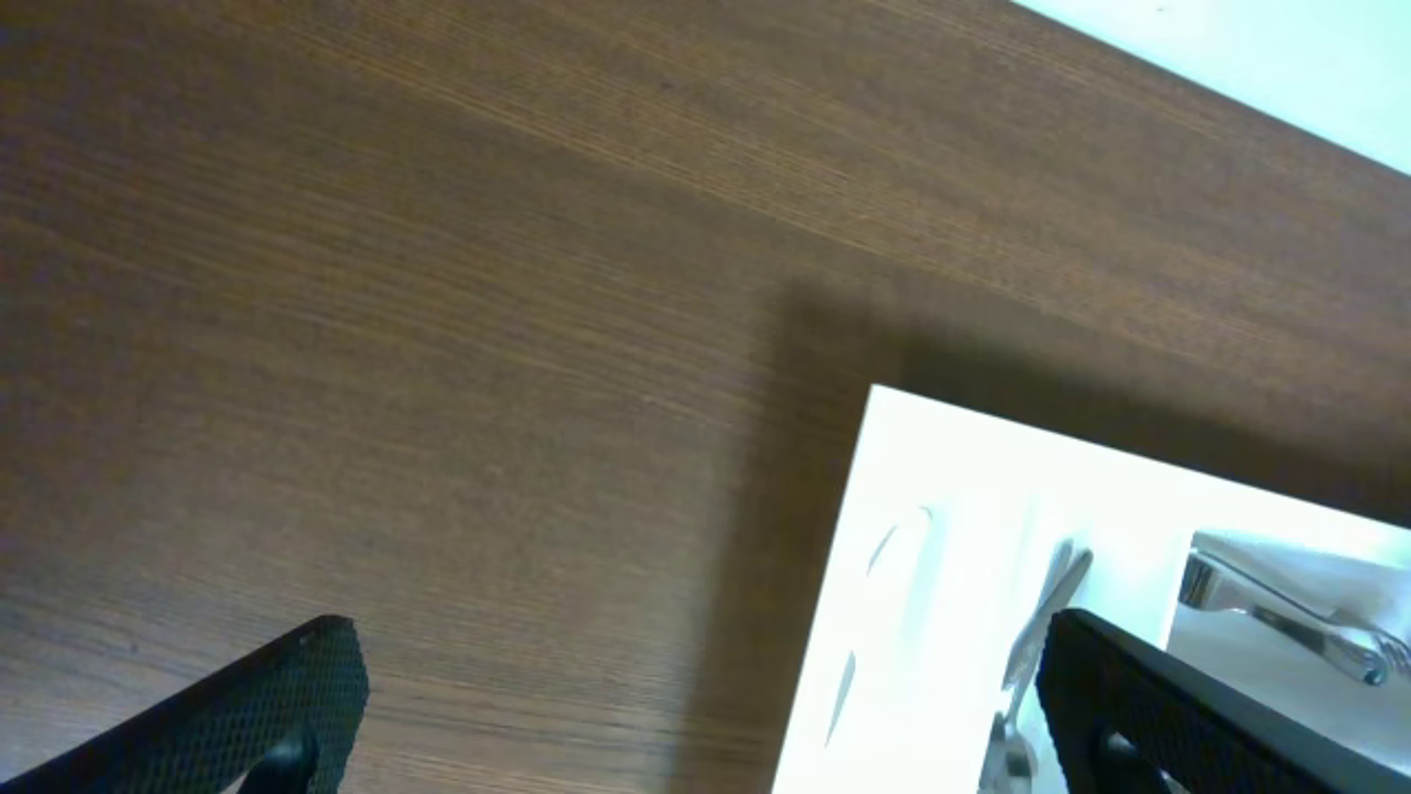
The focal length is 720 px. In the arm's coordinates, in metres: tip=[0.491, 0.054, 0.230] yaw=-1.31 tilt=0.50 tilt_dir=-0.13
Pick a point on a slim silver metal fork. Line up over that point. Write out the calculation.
Slim silver metal fork: pixel (1222, 587)
Going straight down, the gripper lands at: (601, 470)
Offset right in the picture ≈ 0.343 m
Offset up in the picture ≈ -0.068 m
Picture right, in the arm's axes = (cos(yaw), sin(yaw)) = (cos(-1.31), sin(-1.31)) = (0.258, -0.966)
Picture up, in the arm's axes = (-sin(yaw), cos(yaw)) = (0.966, 0.258)
Move = offset right × picture right + offset up × picture up = 0.343 × (0.258, -0.966) + (-0.068) × (0.966, 0.258) = (0.023, -0.349) m
New position = tip + move = (0.491, 0.054) + (0.023, -0.349) = (0.514, -0.295) m
Distance to move = √(0.023² + (-0.349)²) = 0.350 m
Lined up before moving (within 0.02 m)? 0.350 ≥ 0.02, so no
